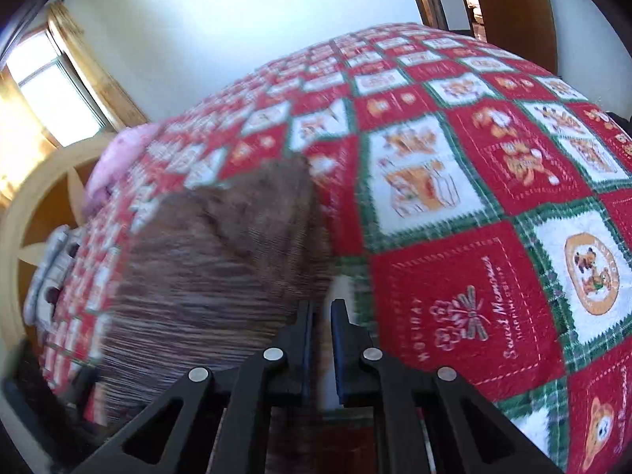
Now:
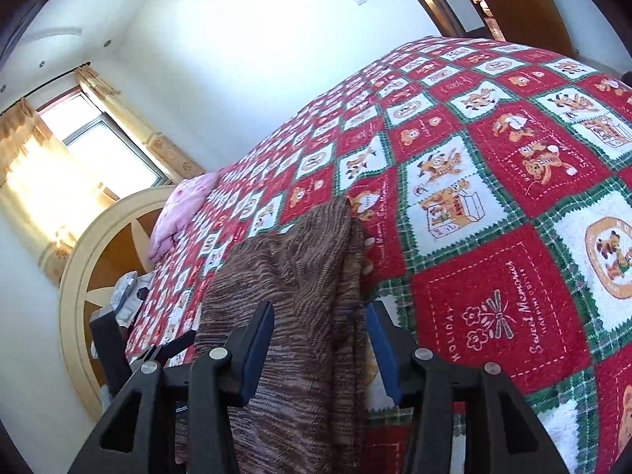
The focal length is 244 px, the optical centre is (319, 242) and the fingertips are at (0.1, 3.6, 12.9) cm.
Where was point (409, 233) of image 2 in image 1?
[369, 205]
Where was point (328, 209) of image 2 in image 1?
[284, 170]
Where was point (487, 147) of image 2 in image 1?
[466, 135]
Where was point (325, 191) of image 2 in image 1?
[273, 149]
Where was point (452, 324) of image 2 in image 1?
[418, 318]
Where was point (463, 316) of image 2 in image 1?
[431, 311]
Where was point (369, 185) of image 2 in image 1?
[325, 148]
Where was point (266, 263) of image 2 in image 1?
[204, 223]
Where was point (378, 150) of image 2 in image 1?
[340, 115]
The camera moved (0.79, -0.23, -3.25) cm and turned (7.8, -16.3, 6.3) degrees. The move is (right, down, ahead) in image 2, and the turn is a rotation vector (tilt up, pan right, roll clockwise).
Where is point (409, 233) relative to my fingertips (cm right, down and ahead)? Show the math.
In image 1: (369, 205)
Lens distortion: too large to triangulate
Estimated depth ~ 19.1 cm
Right of the camera ~ 7.4 cm
Down from the camera ~ -0.8 cm
Offset = (right, down, depth) - fingertips = (7.4, -0.8, 19.1) - (0.1, 3.6, 12.9) = (7.3, -4.4, 6.2) cm
Between the fingers? no
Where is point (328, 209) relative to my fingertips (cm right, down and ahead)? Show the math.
In image 1: (284, 170)
Lens distortion: too large to triangulate
Estimated depth ~ 25.1 cm
Right of the camera = (x - centre x) * depth / focal length = (328 - 319) * 25.1 / 244 = 0.9 cm
Down from the camera = (y - centre y) * depth / focal length = (209 - 242) * 25.1 / 244 = -3.4 cm
Offset = (right, down, depth) - fingertips = (0.9, -3.4, 25.1) - (0.1, 3.6, 12.9) = (0.8, -7.0, 12.2) cm
Between the fingers? no
